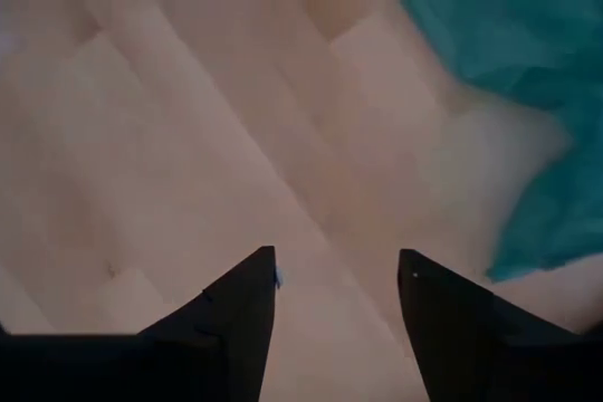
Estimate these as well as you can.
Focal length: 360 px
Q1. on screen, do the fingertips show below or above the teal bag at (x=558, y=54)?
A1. below

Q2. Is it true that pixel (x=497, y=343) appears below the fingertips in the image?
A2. yes

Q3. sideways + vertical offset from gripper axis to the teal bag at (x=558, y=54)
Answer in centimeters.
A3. right 15.1 cm / up 6.5 cm

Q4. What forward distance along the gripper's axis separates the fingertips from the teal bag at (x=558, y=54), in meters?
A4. about 0.156 m

